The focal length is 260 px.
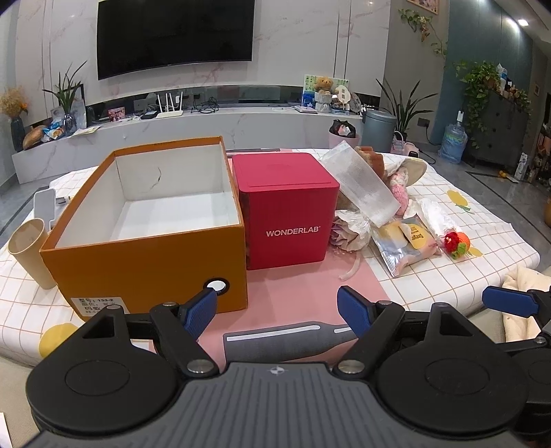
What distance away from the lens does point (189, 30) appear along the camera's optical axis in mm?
1290

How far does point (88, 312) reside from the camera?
216 millimetres

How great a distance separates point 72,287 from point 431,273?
45.7 cm

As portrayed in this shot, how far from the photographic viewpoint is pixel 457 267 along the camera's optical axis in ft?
1.138

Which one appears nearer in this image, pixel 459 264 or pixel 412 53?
pixel 459 264

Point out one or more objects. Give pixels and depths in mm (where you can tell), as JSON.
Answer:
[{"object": "red-orange crochet fruit", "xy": [456, 243], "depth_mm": 349}, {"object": "red WONDERLAB box", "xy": [289, 214], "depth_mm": 288}, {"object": "paper cup", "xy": [31, 252]}, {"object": "snack pack", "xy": [410, 245], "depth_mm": 343}, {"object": "clear bubble bag", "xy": [365, 186]}]

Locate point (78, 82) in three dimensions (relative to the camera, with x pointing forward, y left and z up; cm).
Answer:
(130.8, 154.6, 115.0)

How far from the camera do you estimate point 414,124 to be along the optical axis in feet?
7.034

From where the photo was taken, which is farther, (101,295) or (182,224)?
(182,224)

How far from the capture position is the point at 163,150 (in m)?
0.394

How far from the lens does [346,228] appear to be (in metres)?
0.337

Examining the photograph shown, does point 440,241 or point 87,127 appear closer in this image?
point 440,241

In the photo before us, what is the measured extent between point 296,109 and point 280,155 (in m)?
1.642

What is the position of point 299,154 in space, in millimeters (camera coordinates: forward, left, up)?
(354, -33, 107)

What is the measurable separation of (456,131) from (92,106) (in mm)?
3302

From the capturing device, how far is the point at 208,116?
156.9 centimetres

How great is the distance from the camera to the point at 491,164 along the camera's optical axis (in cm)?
230.3

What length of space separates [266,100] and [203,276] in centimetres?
190.5
